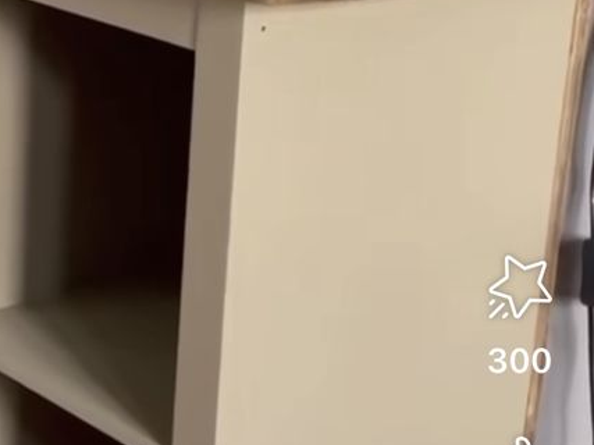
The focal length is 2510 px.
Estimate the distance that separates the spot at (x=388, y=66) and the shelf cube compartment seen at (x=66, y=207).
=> 0.43 meters
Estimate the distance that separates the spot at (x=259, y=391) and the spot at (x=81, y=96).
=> 0.41 meters
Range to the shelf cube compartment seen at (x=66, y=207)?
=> 2.30 meters
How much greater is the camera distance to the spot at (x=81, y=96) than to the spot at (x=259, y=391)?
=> 0.31 meters
